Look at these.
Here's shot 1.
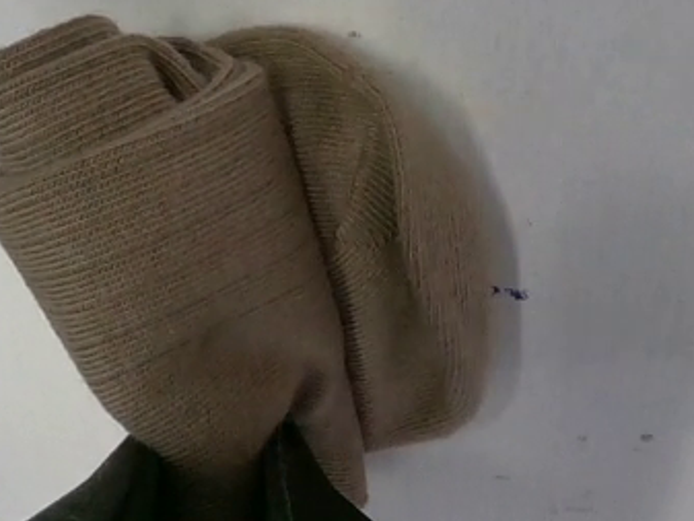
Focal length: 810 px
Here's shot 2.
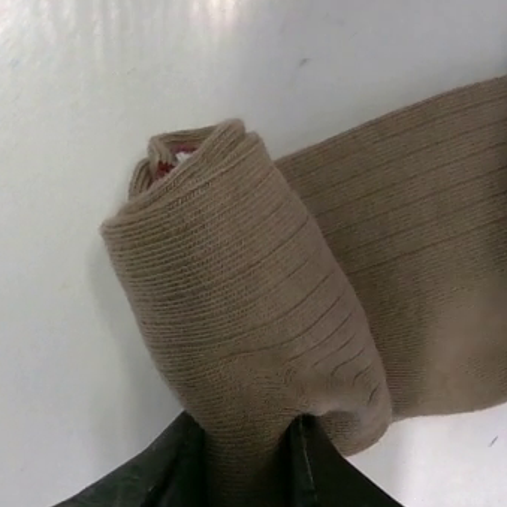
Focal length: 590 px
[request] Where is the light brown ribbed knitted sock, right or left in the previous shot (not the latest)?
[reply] Left.
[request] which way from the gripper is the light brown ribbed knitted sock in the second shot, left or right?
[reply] Right.
